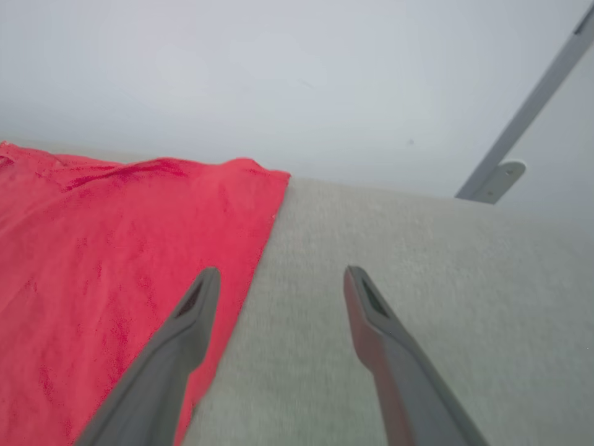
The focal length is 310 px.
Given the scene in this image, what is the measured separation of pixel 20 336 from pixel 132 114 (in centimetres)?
34.8

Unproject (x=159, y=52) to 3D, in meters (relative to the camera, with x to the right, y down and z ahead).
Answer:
(-0.170, -0.209, 0.361)

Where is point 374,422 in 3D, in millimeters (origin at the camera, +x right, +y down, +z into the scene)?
(51, 132, 204)

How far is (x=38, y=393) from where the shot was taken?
181 mm

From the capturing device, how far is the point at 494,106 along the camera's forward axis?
369 mm

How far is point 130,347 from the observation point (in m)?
0.20

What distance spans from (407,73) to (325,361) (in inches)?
12.30

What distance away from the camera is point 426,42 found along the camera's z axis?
1.051ft

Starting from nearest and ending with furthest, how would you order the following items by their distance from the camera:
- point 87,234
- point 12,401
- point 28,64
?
point 12,401
point 87,234
point 28,64

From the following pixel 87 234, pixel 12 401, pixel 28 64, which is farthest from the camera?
pixel 28 64

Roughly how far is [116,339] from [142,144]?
0.37 metres

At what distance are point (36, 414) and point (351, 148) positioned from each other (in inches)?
16.82

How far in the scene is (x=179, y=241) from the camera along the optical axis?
0.898 ft

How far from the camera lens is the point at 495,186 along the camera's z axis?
0.48 metres

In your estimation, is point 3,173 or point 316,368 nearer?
point 316,368

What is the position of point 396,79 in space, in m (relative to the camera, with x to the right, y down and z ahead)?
(0.112, -0.163, 0.356)

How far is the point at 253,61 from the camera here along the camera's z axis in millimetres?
357

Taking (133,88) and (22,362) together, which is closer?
(22,362)

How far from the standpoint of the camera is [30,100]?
16.95 inches

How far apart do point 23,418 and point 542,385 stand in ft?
1.17

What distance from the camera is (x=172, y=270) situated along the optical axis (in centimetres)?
25.1

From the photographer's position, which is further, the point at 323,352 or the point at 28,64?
the point at 28,64

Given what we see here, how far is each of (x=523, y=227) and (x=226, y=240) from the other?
29.2 centimetres
